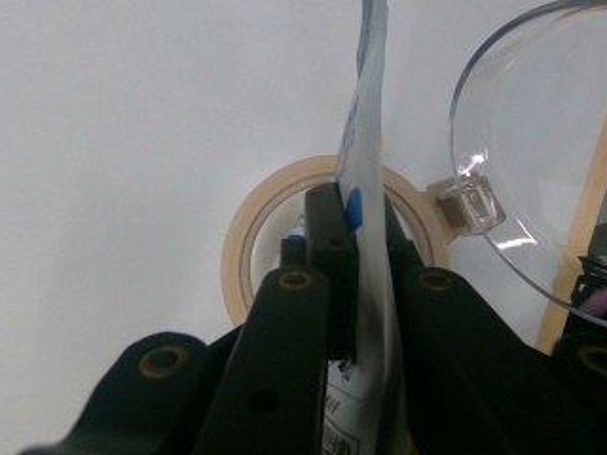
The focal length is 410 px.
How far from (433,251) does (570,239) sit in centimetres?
16.0

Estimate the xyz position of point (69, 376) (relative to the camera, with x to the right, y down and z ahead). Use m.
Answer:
(-0.127, 0.081, 0.225)

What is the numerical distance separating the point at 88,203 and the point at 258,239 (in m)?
0.134

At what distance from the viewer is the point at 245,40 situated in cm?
23.5

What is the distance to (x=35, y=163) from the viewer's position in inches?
8.90

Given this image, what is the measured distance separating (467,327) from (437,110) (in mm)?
210

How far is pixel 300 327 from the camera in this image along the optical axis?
2.59 inches

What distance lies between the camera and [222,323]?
0.757ft

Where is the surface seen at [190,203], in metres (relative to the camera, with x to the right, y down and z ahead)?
(-0.063, -0.013, 0.231)

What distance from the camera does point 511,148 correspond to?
9.68 inches

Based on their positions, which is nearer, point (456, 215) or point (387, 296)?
point (387, 296)

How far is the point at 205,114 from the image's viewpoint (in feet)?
0.764

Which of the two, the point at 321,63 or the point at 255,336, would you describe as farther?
the point at 321,63

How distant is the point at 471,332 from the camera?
64 millimetres

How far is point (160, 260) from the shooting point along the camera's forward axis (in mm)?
229
